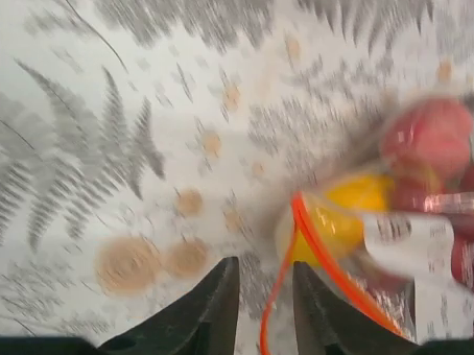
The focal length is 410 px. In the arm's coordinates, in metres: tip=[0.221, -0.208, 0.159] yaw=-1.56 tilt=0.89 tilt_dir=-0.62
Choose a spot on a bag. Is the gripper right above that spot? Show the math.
Bag: at (402, 242)
Where the gripper would land: (139, 212)
Offset right in the picture: about 0.099 m
Offset up in the picture: about -0.008 m
Picture right, in the arm's axes = (cos(yaw), sin(yaw)) = (cos(-1.56), sin(-1.56)) = (0.011, -1.000)
Picture up, in the arm's axes = (-sin(yaw), cos(yaw)) = (1.000, 0.011)
Move = offset right * picture right + offset up * picture up = 0.099 * (0.011, -1.000) + (-0.008) * (1.000, 0.011) = (-0.007, -0.099) m
Goal = tip + move = (0.221, -0.208) + (-0.007, -0.099) = (0.214, -0.307) m
Length of the move = sqrt((-0.007)^2 + (-0.099)^2) = 0.099 m
Lined up (within 0.02 m)? 0.099 >= 0.02, so no
